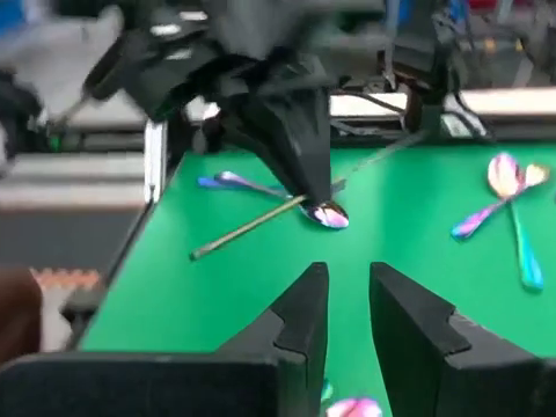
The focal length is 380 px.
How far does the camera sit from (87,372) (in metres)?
0.04

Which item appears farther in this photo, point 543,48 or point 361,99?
point 543,48

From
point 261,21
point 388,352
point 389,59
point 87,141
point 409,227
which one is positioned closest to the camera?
point 388,352

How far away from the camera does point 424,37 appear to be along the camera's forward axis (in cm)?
42.7

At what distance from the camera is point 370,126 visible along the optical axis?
550mm

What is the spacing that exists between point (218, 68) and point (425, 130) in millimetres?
385

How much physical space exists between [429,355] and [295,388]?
3.0cm

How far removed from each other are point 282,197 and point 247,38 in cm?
27.8

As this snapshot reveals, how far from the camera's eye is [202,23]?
200mm

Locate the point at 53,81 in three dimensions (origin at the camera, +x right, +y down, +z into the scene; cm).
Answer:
(-189.8, -108.0, 335.2)

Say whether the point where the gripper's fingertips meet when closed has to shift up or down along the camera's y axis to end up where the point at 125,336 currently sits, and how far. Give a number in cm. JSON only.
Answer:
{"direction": "down", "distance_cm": 9.3}

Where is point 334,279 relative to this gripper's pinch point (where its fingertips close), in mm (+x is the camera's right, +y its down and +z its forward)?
(35, 50, 255)

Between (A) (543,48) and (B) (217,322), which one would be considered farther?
(A) (543,48)

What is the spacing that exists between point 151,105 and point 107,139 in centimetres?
44.0

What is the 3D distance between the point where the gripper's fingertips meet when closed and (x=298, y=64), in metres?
0.14

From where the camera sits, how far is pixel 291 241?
16.13 inches

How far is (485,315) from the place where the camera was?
1.026 ft

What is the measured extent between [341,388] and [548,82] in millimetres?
2408

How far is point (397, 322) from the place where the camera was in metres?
0.08

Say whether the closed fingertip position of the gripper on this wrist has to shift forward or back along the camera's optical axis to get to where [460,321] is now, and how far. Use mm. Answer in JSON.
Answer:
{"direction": "back", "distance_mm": 41}

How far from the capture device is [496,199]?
42.6 centimetres

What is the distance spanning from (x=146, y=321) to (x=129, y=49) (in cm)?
24.5

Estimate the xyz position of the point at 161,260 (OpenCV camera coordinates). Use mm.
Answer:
(-122, 55, 408)

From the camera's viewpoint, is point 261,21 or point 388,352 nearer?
point 388,352

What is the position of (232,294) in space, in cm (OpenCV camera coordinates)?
(-4.3, 8.2, 36.3)

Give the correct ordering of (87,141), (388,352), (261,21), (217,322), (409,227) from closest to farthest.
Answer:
(388,352) < (261,21) < (217,322) < (409,227) < (87,141)

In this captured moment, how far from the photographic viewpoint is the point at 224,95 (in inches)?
8.85
